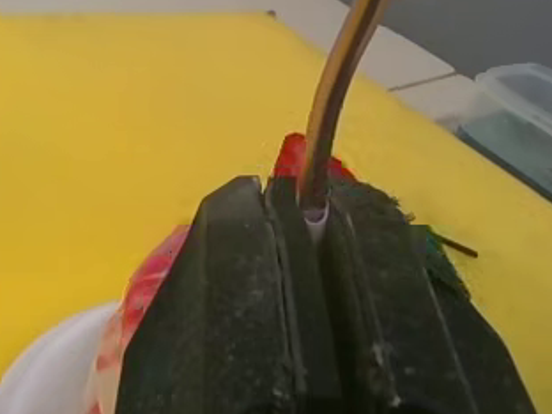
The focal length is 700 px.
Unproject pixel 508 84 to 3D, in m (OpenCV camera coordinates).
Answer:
(0.172, -0.092, 0.525)

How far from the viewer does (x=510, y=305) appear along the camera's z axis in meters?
0.33

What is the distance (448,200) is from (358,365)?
13.42 inches

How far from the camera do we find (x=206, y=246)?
0.232 feet

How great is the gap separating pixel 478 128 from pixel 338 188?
1.408ft

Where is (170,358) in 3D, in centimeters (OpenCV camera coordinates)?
(-0.9, 1.3, 6.2)

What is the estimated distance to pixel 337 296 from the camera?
7.1 centimetres

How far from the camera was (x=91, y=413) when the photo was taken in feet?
0.49

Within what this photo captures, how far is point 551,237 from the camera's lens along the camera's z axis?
0.41 metres

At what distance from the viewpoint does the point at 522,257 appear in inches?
14.67

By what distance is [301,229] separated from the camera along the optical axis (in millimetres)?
76

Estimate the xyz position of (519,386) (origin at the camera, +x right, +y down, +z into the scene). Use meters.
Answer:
(0.021, 0.016, 0.065)

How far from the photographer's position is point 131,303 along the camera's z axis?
13.9 cm

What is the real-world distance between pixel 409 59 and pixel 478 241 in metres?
0.33

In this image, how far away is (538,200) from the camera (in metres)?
0.45

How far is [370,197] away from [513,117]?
0.42m
